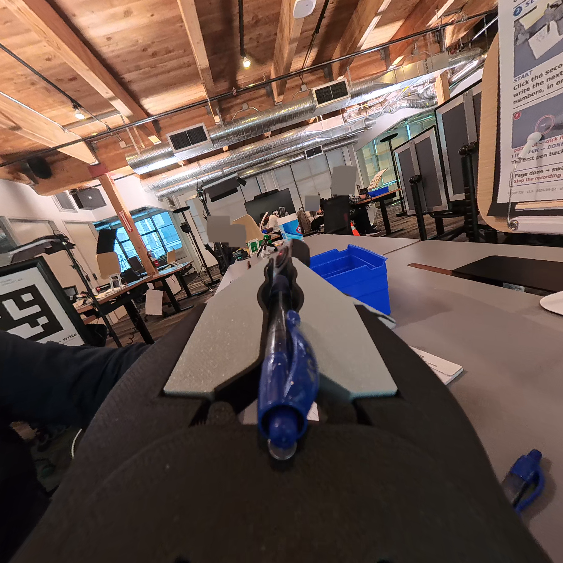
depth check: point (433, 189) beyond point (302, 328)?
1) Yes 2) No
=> 1
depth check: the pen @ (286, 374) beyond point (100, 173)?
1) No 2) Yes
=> 1
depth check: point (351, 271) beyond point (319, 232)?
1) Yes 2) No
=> 2
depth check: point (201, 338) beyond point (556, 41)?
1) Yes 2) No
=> 2
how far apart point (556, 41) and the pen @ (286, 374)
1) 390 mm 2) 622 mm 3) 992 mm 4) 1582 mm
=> 1
